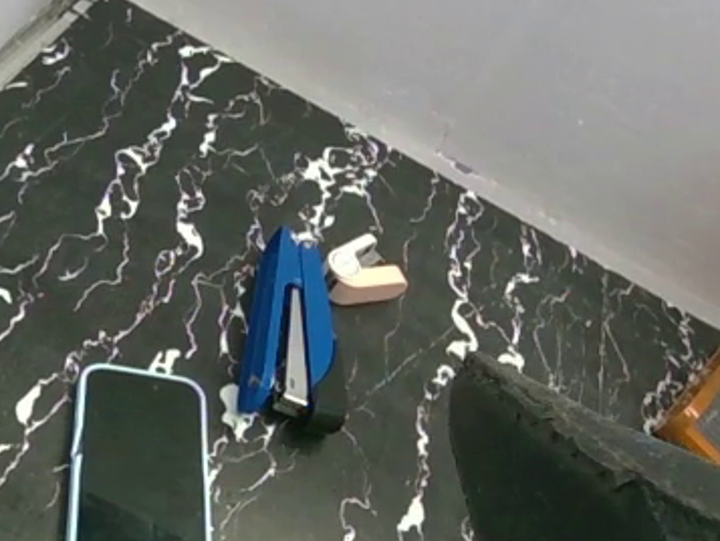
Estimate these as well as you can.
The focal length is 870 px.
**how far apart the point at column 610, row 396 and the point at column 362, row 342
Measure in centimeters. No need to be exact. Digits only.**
21

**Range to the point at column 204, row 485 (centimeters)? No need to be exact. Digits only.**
47

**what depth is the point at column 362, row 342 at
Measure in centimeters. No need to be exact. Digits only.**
62

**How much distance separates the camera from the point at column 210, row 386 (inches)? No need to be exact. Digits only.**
21

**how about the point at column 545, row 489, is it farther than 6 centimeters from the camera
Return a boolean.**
true

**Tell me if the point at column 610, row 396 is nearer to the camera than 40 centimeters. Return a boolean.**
false

